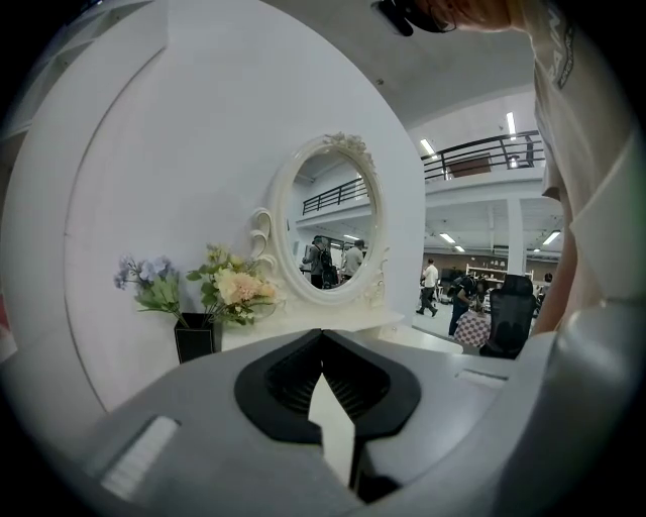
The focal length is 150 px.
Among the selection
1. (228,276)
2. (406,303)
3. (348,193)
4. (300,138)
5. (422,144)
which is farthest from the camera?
(422,144)

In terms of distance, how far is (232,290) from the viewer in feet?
0.974

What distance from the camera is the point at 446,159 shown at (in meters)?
2.532

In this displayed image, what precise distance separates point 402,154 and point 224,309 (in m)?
1.302

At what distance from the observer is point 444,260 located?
5.289 meters

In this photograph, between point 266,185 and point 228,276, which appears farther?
point 266,185

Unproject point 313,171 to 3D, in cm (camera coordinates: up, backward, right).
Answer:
(32.9, -54.4, -3.6)

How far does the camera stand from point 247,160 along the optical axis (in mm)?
406

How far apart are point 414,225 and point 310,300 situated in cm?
94.1

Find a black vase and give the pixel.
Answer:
(194,338)

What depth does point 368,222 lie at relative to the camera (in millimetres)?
766

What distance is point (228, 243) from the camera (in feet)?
1.311

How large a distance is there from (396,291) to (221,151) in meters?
1.083

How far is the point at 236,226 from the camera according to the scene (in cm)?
40.9

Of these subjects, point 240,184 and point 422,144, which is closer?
point 240,184

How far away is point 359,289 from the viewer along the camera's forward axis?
659 millimetres

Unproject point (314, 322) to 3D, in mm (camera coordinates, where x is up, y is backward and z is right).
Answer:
(-233, -509, -29)

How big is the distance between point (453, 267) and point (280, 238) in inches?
275.97
